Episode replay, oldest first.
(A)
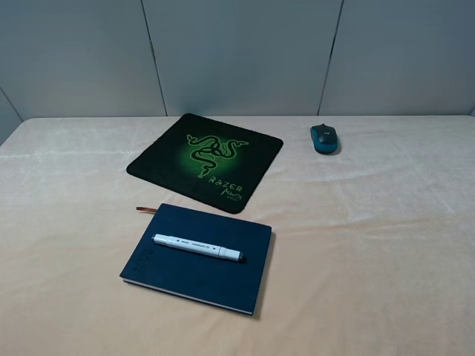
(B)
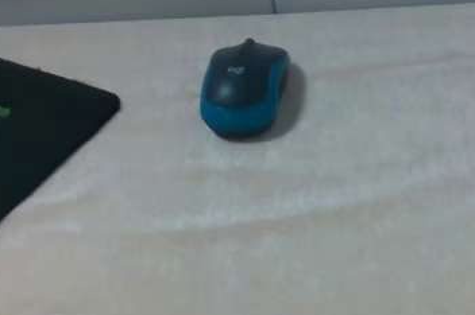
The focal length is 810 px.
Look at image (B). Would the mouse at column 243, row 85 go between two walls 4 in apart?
Yes.
